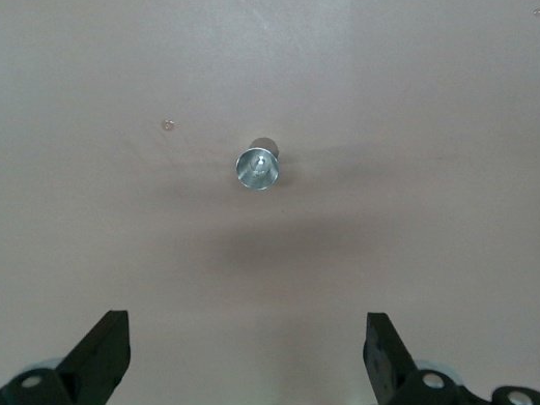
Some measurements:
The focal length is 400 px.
In image space, the end effector points at the metal jigger at (257,167) after moving up.
Along the gripper's pointing direction, the metal jigger at (257,167) lies ahead of the fingertips by 29.1 cm.
